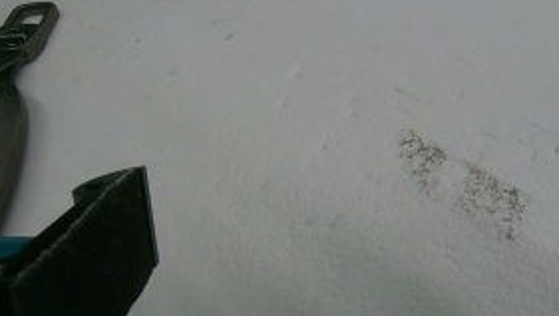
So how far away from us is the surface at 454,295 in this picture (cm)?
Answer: around 12.6 centimetres
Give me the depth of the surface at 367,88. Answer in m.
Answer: around 0.181 metres
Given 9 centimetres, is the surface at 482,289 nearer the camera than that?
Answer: no
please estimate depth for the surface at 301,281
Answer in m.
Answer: around 0.134 metres
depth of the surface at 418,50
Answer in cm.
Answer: around 19.2 centimetres
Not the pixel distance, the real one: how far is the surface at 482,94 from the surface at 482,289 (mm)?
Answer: around 84 millimetres
